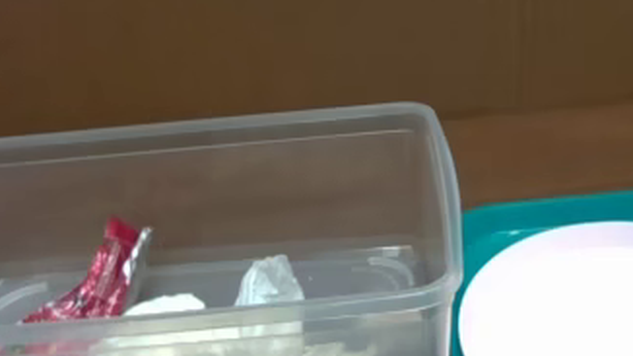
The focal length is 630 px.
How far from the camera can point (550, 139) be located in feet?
1.780

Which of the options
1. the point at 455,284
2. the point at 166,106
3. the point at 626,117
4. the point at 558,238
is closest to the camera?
the point at 455,284

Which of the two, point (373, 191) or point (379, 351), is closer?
point (379, 351)

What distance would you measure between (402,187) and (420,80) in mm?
236

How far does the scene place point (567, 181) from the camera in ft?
1.555

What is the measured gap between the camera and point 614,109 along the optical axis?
0.576 m

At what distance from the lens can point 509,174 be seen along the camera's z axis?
500 mm

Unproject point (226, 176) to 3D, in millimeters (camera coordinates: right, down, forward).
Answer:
(-54, -1, 403)

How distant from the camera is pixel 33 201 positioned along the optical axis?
0.422 metres

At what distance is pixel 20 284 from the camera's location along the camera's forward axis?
0.440 m

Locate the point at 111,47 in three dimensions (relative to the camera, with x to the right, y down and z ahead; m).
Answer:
(-0.185, -0.119, 0.613)

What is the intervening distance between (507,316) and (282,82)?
1.153 ft

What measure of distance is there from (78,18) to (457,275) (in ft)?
1.615

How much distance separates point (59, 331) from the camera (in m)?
0.237

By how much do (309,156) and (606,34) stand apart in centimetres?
35.2

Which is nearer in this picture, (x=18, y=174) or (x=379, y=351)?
(x=379, y=351)

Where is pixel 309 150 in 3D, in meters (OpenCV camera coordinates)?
(-0.003, -0.016, 0.388)

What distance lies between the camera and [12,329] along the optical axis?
23.9 cm

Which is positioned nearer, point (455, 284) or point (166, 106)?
point (455, 284)

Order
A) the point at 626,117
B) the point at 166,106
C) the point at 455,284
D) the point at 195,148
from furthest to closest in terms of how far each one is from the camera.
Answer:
the point at 166,106 → the point at 626,117 → the point at 195,148 → the point at 455,284

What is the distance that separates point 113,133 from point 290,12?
0.240m

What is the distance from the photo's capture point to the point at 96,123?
2.140 ft

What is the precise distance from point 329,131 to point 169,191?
0.110 meters
